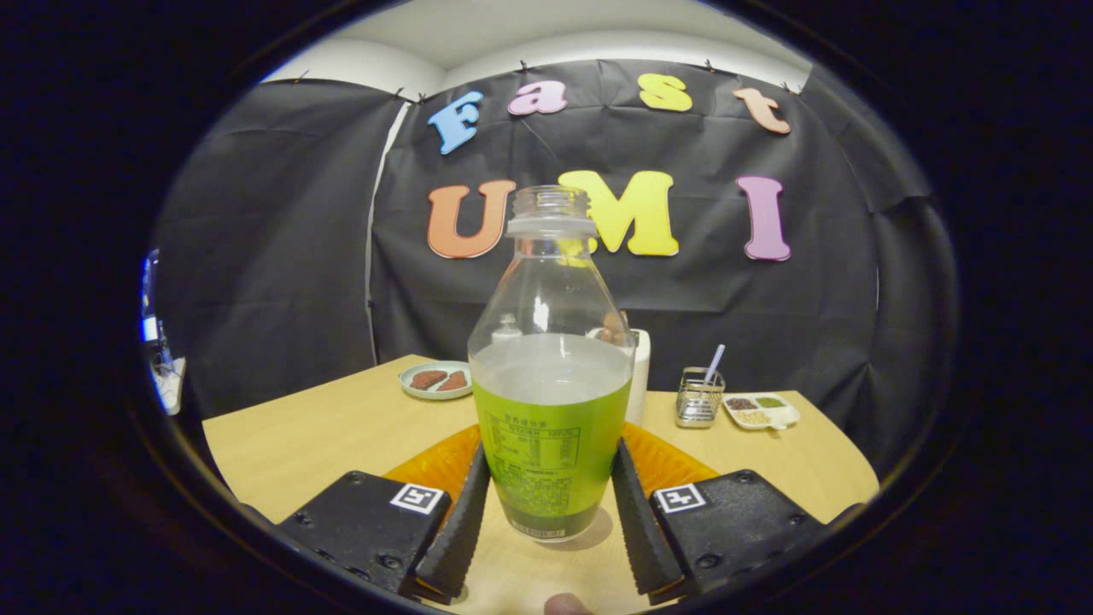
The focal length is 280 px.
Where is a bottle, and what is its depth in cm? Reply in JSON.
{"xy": [552, 372], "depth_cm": 9.1}
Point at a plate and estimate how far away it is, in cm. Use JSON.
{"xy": [449, 366], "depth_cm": 66.3}
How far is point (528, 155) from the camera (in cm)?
69.9
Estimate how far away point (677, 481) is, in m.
0.082
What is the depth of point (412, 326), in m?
0.847
